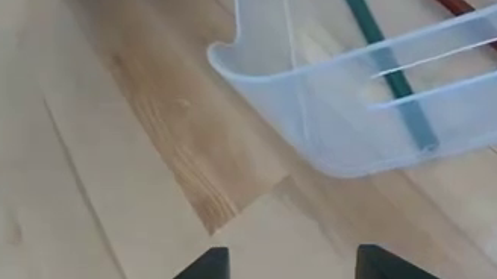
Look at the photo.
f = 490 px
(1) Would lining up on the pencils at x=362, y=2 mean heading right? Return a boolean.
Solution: True
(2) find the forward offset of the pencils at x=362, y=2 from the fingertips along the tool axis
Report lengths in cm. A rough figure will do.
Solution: 16 cm
